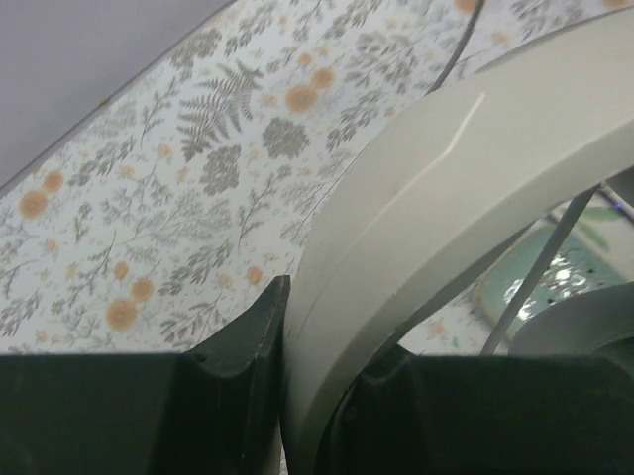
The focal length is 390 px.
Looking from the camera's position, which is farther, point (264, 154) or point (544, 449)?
point (264, 154)

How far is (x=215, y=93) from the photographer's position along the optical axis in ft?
1.73

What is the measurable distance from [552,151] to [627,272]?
1.646ft

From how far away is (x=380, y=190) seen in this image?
74 mm

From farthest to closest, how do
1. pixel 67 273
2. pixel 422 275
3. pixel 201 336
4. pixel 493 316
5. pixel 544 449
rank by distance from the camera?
1. pixel 67 273
2. pixel 201 336
3. pixel 493 316
4. pixel 422 275
5. pixel 544 449

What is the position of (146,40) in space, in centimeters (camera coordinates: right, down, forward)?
(-22.5, -27.8, 53.1)

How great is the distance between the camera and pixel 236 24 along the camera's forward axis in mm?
543

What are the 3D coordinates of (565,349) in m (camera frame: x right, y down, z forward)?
(0.112, 0.047, 0.167)

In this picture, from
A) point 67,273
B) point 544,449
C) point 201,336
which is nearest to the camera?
point 544,449

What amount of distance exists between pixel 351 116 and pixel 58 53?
367 mm

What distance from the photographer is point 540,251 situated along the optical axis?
0.43 meters

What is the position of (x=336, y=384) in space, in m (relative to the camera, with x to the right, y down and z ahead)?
(0.005, 0.026, 0.069)

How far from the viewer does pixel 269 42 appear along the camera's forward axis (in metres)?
0.53

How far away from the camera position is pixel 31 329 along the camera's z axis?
489 millimetres

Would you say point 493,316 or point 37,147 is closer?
point 493,316

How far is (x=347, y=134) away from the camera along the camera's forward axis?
49.8cm

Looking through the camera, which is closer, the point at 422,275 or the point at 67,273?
the point at 422,275

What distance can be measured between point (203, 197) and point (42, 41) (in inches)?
9.98

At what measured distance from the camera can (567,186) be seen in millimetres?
52

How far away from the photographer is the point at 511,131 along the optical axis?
0.187 feet

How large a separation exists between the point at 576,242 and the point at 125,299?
53.7 centimetres

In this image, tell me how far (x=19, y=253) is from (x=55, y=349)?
0.14m

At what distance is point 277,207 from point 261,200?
2.4cm
